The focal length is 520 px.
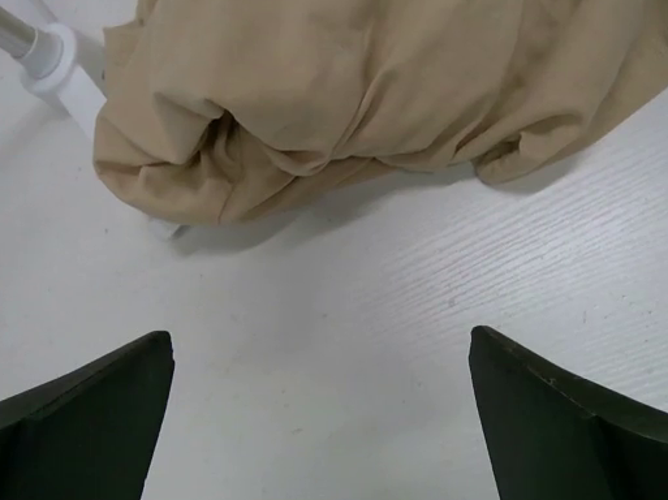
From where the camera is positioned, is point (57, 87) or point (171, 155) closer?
point (171, 155)

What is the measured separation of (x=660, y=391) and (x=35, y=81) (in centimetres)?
43.0

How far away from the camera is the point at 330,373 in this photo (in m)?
0.273

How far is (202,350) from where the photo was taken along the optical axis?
0.991 feet

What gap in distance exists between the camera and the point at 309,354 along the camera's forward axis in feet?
0.917

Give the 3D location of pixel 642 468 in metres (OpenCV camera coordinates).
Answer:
(0.039, 0.027, 0.062)

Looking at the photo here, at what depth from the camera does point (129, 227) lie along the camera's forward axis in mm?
343

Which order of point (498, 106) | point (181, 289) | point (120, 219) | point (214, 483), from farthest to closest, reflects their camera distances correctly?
point (120, 219), point (181, 289), point (214, 483), point (498, 106)

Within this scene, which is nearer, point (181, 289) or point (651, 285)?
point (651, 285)

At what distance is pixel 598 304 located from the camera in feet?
0.780

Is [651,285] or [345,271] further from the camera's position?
[345,271]

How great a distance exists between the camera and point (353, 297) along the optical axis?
0.914 ft

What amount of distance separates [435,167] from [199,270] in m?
0.153

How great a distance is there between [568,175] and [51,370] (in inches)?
13.25

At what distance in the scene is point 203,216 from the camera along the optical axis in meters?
0.278

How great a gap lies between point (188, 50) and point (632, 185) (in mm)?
214

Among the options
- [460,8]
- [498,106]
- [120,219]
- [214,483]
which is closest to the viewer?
[460,8]

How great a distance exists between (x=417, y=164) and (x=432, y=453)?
145 mm

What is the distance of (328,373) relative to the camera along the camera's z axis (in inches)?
10.76

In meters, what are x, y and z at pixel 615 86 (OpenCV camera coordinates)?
(0.141, -0.082, 0.259)

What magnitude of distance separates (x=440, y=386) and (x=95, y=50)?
338 mm

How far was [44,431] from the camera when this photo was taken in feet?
0.274

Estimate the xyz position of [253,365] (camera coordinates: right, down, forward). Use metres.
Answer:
(-0.046, 0.065, 0.289)
